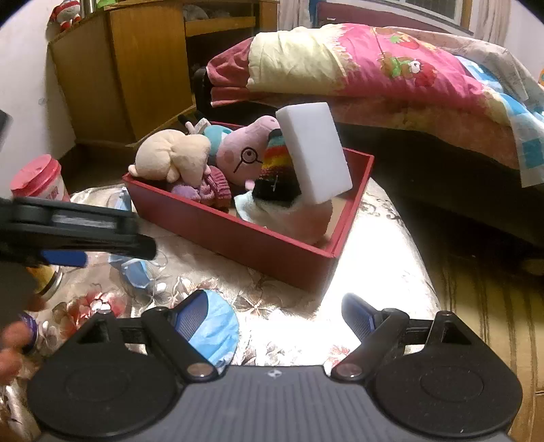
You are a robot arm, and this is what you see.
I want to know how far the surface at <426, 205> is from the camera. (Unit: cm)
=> 55.6 cm
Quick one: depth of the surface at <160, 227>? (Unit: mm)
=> 318 mm
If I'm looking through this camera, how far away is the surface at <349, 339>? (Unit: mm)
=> 222 mm
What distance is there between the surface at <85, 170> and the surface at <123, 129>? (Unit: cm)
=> 38.7 cm
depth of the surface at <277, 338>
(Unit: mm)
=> 226 mm
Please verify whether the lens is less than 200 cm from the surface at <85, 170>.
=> Yep
